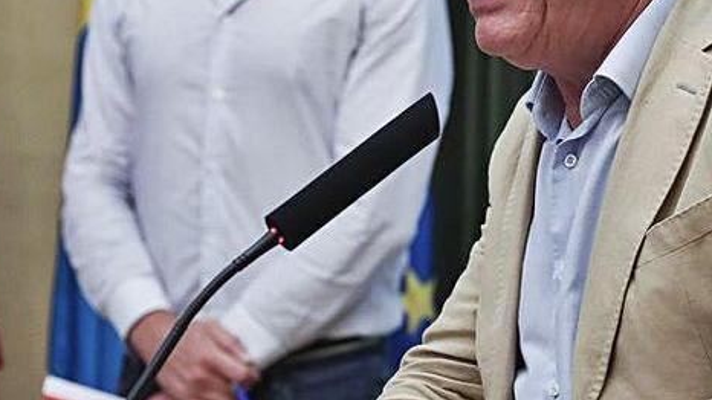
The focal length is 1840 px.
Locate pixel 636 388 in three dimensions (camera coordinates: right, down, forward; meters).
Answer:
(0.24, 0.16, 1.54)

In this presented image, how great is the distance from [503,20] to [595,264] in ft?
0.78

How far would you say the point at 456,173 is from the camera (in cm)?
419

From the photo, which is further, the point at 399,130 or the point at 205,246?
the point at 205,246

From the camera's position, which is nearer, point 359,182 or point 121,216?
point 359,182

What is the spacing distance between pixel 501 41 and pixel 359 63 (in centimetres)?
177

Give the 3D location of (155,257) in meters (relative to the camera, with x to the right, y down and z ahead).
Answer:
(-0.39, 0.11, 3.59)

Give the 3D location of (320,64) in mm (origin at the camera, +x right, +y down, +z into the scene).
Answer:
(-65, -248, 3392)

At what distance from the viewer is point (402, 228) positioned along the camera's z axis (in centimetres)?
340

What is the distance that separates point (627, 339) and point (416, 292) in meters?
2.39

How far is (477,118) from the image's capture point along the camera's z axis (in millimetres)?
4113

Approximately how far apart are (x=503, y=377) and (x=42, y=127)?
9.60 feet

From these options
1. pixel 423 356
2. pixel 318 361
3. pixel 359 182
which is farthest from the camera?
pixel 318 361

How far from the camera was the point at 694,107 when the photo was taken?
1.56 meters

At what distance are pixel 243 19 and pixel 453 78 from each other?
767 mm

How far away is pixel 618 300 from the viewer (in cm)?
155

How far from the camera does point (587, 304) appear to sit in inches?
62.2

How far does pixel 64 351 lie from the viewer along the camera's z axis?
13.1ft

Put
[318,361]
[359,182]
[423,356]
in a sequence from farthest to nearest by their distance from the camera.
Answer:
[318,361], [423,356], [359,182]

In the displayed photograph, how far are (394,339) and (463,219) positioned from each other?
0.40m

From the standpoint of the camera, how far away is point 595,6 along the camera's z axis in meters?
1.66

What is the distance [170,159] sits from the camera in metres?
3.54
